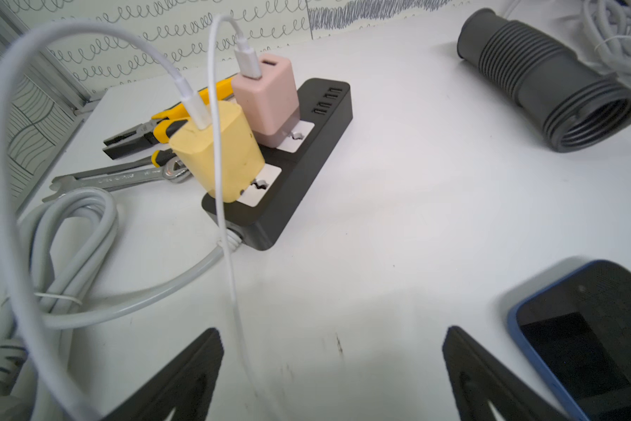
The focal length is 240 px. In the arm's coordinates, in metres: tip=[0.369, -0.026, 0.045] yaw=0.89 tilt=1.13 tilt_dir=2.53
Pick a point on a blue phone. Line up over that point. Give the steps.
Blue phone: at (592, 330)
Where the gripper would land: (344, 355)
Gap right in the picture ~ 0.121 m
Gap up in the picture ~ 0.007 m
Picture right, in the arm's axes = (cos(yaw), sin(yaw)) = (cos(0.89), sin(0.89)) = (0.629, 0.777)
Picture up, in the arm's axes = (-sin(yaw), cos(yaw)) = (-0.777, 0.629)
Move = gap right * picture right + gap up * picture up = 0.121 * (0.629, 0.777) + 0.007 * (-0.777, 0.629) = (0.071, 0.098) m
Goal = tip + move = (0.369, -0.026) + (0.071, 0.098) = (0.440, 0.072) m
Distance to move = sqrt(0.071**2 + 0.098**2) = 0.121 m
Lined up before the move (within 0.02 m)? 0.121 >= 0.02, so no
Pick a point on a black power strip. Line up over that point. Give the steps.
Black power strip: at (325, 97)
Where the gripper would land: (344, 355)
Gap right in the picture ~ -0.009 m
Gap up in the picture ~ 0.183 m
Picture right, in the arm's axes = (cos(yaw), sin(yaw)) = (cos(0.89), sin(0.89)) = (0.629, 0.777)
Picture up, in the arm's axes = (-sin(yaw), cos(yaw)) = (-0.777, 0.629)
Move = gap right * picture right + gap up * picture up = -0.009 * (0.629, 0.777) + 0.183 * (-0.777, 0.629) = (-0.148, 0.108) m
Goal = tip + move = (0.369, -0.026) + (-0.148, 0.108) = (0.221, 0.082) m
Distance to move = sqrt((-0.148)**2 + 0.108**2) = 0.183 m
Lined up before the move (within 0.02 m)? 0.183 >= 0.02, so no
